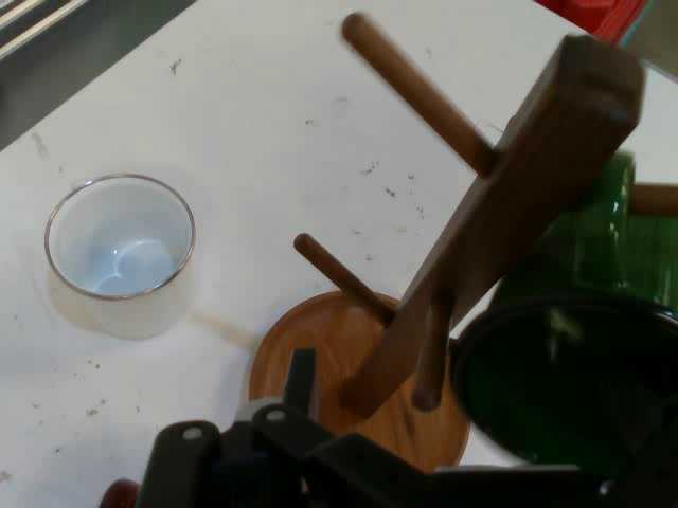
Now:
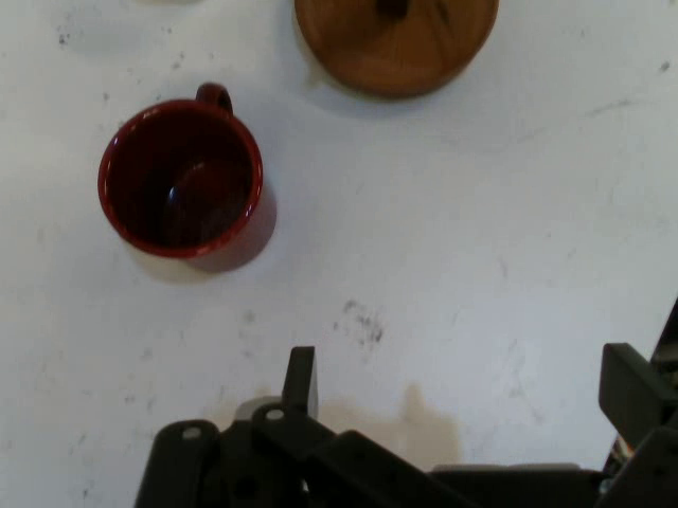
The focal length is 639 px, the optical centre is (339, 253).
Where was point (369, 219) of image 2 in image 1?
out of view
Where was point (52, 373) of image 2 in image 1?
out of view
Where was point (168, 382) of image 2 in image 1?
out of view
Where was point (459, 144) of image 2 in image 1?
out of view
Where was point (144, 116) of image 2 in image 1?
out of view
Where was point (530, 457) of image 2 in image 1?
out of view
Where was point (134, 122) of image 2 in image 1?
out of view
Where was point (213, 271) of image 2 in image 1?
out of view
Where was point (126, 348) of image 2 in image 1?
out of view
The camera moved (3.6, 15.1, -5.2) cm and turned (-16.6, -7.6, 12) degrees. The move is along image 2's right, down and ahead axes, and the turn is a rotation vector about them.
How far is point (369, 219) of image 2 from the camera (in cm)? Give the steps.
Same point in image 1: out of view, so can't triangulate
Depth by eye ≈ 46.4 cm
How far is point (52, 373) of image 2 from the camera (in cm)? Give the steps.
Same point in image 1: out of view, so can't triangulate
Depth by eye ≈ 45.7 cm
